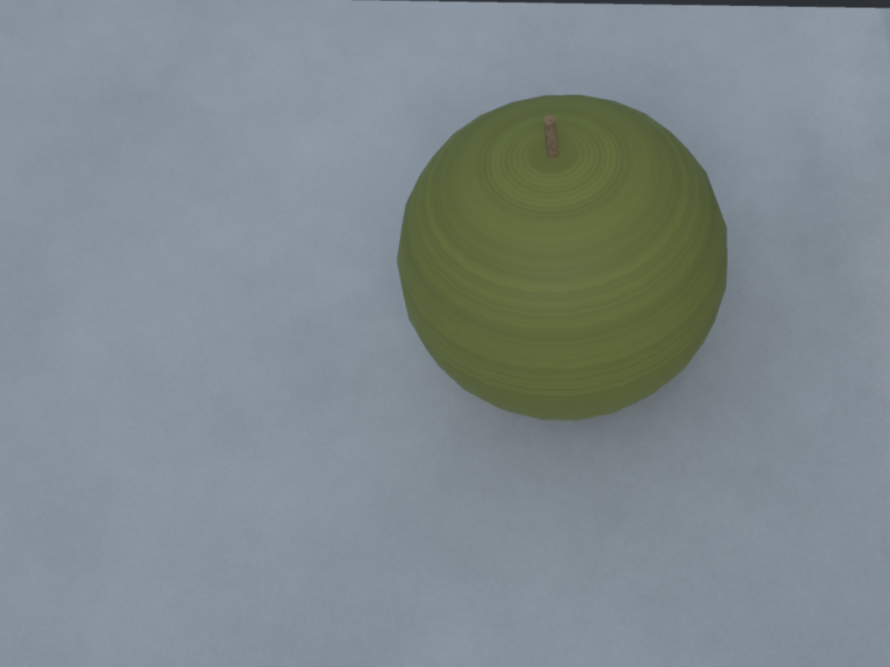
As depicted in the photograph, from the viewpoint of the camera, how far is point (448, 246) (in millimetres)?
327

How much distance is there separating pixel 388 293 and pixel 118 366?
6.8 cm

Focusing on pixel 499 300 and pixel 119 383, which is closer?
pixel 499 300

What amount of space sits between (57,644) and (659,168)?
0.542ft

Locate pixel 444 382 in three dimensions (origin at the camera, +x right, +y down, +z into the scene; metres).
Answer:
(0.000, 0.012, 0.377)

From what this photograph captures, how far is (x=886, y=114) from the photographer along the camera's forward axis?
41.1 cm

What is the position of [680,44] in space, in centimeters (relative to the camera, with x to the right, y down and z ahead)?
(6.4, -7.9, 43.5)

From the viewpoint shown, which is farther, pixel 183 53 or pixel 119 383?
pixel 183 53

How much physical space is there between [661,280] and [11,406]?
16.5 centimetres

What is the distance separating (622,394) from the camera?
1.097ft

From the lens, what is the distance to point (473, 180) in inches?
12.90

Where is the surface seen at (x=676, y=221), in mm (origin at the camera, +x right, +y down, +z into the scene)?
(47, -23, 324)

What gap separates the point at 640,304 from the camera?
1.052ft

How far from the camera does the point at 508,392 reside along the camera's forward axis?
0.335 m

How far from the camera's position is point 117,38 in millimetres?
463

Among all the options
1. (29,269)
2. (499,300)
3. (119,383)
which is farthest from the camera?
(29,269)

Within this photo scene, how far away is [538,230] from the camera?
1.044 ft

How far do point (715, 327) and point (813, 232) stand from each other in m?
0.038

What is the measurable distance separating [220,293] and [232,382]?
28 millimetres

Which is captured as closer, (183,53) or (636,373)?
(636,373)

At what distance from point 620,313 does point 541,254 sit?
0.065 feet

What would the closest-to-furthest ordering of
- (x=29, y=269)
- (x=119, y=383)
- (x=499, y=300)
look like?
(x=499, y=300) < (x=119, y=383) < (x=29, y=269)

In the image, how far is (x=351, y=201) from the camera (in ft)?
1.359
